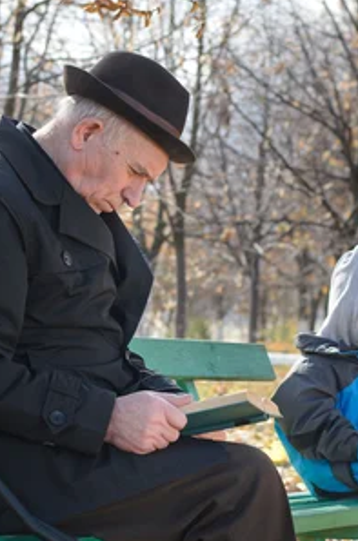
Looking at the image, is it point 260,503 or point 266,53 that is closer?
point 260,503

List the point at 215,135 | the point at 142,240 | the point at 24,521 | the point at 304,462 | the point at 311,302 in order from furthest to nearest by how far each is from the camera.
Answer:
the point at 311,302 → the point at 142,240 → the point at 215,135 → the point at 304,462 → the point at 24,521

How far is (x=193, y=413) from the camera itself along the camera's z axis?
2818 mm

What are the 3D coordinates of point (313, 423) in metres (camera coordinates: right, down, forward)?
(0.42, 0.48, 4.02)

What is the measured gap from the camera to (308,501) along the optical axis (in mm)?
4039

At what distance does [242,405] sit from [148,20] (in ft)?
5.75

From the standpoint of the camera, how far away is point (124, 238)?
3.32 metres

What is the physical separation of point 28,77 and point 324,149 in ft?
28.0

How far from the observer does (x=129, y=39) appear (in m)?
11.5

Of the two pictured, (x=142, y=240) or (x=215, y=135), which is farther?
(x=142, y=240)

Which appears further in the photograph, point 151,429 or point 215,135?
point 215,135

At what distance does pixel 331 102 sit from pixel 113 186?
960 cm

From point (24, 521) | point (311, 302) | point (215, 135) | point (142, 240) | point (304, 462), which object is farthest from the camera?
point (311, 302)

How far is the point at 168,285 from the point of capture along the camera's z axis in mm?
34102

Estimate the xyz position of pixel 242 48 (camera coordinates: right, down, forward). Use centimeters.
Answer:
(70, -246, 1435)

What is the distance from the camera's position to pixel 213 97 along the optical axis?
43.0 ft

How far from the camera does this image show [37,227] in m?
2.94

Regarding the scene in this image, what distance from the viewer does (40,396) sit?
2.77 meters

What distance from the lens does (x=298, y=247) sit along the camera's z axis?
21.8m

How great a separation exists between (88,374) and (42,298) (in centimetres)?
22

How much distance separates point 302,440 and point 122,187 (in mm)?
1326

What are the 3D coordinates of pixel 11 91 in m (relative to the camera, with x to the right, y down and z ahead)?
(-1.34, -1.44, 10.45)

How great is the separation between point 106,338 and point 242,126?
16385 millimetres
